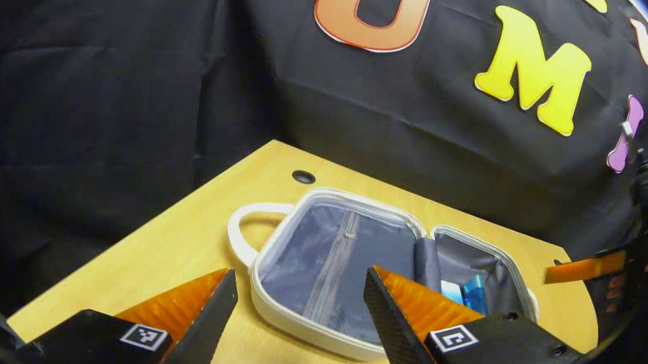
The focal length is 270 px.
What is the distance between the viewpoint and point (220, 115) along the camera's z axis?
2.119 ft

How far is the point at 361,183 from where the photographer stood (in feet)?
2.049

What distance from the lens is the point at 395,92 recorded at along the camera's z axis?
22.28 inches

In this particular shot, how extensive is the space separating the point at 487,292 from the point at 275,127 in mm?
651

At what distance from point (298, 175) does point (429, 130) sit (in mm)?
336

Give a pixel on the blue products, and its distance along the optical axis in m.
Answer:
(467,292), 0.363 m

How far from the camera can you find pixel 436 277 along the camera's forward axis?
0.294 metres

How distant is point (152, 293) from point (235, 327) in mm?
96

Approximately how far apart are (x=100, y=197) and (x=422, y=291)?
77.8 cm

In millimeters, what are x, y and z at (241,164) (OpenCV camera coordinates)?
(-164, -37, 508)

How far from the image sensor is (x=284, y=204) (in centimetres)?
37.5

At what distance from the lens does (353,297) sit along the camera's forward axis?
10.34 inches

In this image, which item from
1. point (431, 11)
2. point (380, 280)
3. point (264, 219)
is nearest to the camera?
point (380, 280)

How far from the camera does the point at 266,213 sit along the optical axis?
39.6 centimetres

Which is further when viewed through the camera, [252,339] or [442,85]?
[442,85]

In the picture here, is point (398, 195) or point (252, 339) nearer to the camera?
point (252, 339)

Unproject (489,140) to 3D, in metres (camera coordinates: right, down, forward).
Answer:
(0.418, -0.108, 0.565)

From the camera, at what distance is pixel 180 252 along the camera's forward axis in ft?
0.906
